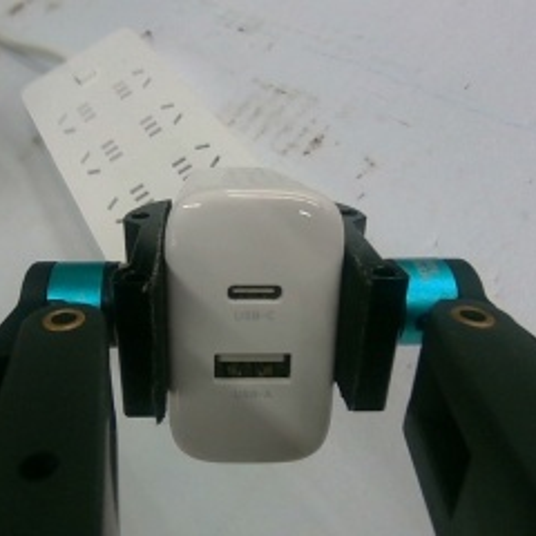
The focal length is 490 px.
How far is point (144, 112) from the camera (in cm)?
27.4
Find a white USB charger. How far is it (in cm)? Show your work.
Pixel: (249, 324)
Endpoints: (170, 314), (336, 314)
Apparent size = 336 − 170 = 166 px
Actual size ≈ 3.2 cm
Distance from the camera = focal length × actual size ÷ apparent size = 490 × 3.2 ÷ 166 = 9.4 cm
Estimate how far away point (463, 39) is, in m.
0.275
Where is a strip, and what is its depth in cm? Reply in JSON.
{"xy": [130, 123], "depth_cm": 27.2}
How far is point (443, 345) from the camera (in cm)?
7.1
